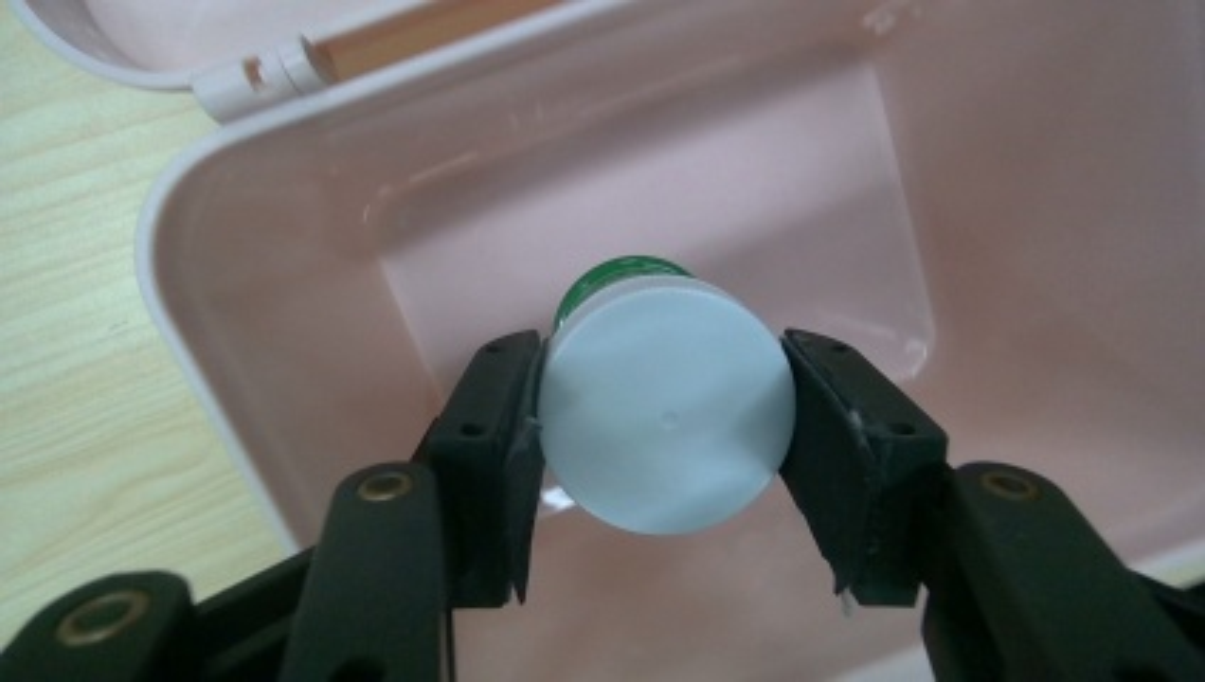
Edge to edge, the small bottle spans 4.0 cm.
